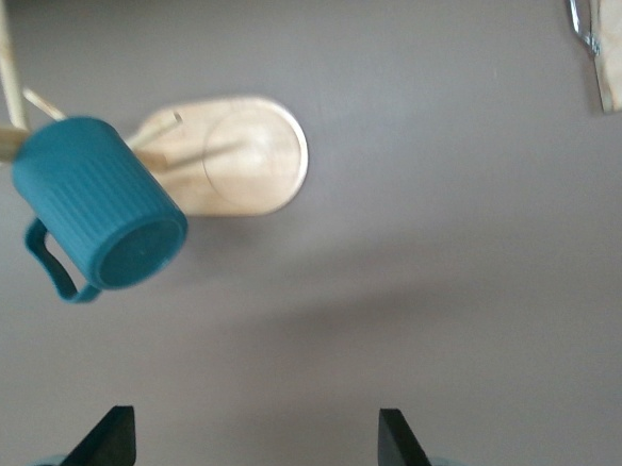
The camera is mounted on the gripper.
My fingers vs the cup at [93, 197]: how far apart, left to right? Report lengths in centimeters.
Left: 10.6 centimeters
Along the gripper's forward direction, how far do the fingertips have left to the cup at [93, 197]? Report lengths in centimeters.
9.4 centimeters
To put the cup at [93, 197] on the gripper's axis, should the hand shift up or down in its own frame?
Up
